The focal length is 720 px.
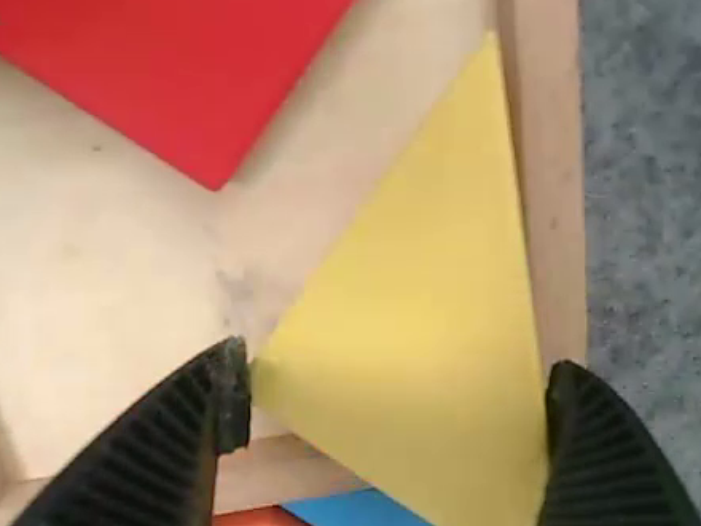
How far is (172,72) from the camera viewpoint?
0.11 metres

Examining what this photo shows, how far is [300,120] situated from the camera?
117mm

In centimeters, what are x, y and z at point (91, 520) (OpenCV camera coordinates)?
(-3.0, 3.0, 8.5)

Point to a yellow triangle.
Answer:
(410, 353)

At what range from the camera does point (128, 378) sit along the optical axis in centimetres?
13.3

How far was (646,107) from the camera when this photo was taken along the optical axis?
12.5cm

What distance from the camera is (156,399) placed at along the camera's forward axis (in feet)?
0.34

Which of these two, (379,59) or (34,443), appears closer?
(379,59)

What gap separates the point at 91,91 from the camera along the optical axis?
106mm

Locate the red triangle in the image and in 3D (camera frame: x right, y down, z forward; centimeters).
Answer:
(140, 2), at (-3.0, -3.7, 10.2)

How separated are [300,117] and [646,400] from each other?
0.301 feet

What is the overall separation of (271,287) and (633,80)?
0.236ft

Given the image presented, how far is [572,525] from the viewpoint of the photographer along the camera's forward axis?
8.7 centimetres

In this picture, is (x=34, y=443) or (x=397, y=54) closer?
(x=397, y=54)

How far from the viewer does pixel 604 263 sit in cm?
13.6

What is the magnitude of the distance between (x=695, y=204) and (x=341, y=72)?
70 millimetres

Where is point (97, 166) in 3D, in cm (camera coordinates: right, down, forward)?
(-4.1, -1.6, 11.8)

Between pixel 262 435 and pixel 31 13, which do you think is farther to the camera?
pixel 262 435
